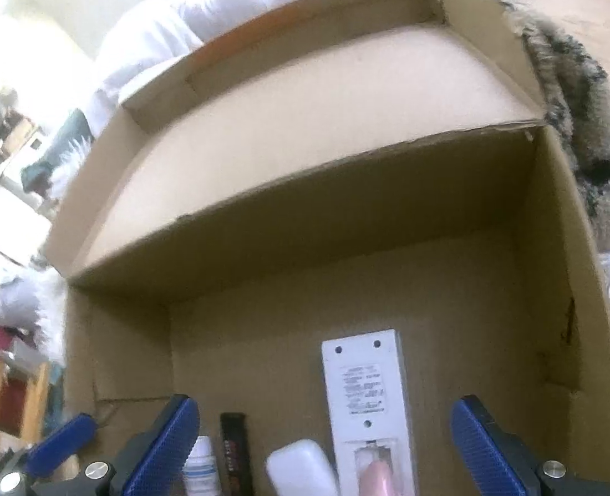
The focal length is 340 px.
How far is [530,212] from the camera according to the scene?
0.443ft

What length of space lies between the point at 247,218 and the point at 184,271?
75 mm

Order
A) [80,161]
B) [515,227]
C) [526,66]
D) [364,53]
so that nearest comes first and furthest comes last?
[526,66] < [515,227] < [364,53] < [80,161]

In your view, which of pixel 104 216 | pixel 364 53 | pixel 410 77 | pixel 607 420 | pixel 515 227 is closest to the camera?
pixel 607 420

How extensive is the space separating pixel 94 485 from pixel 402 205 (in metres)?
0.16

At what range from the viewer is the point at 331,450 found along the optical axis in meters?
0.19

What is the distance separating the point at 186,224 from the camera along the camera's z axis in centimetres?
15.1

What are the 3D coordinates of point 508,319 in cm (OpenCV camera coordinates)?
(11.6, 3.7, 16.7)

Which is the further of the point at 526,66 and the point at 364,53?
the point at 364,53

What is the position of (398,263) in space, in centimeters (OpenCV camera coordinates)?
(5.7, 0.9, 20.5)

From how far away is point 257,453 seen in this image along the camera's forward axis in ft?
0.68

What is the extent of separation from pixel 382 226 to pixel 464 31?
5.17 inches

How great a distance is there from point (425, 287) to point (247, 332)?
128mm

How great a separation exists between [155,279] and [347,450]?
0.529 feet

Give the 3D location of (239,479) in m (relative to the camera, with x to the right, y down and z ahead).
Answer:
(-0.049, 0.159, 0.197)

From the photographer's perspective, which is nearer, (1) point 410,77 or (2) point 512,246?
(1) point 410,77

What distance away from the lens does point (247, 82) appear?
0.24 meters

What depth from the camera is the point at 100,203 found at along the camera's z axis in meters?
0.24

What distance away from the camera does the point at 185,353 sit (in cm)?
25.8

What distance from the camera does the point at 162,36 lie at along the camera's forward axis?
19.34 inches

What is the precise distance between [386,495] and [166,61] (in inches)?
24.18

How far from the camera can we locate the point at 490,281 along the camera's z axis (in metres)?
0.18

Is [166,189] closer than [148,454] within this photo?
No
